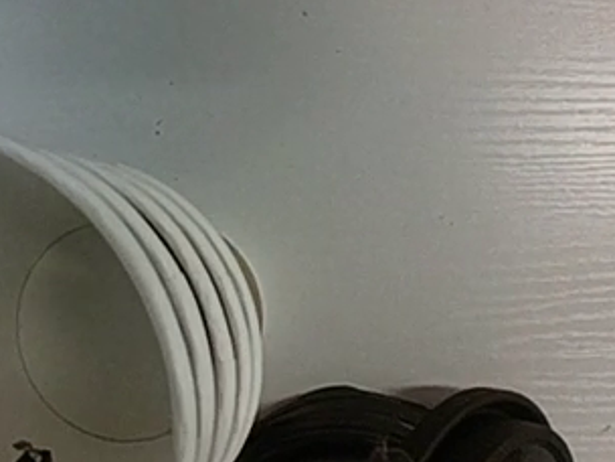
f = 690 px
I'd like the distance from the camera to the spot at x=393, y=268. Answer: Roughly 233 mm
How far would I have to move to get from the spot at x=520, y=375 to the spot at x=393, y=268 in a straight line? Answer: Roughly 59 mm
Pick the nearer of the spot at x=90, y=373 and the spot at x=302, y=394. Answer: The spot at x=90, y=373
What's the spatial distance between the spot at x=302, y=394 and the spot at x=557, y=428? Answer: Roughly 91 mm
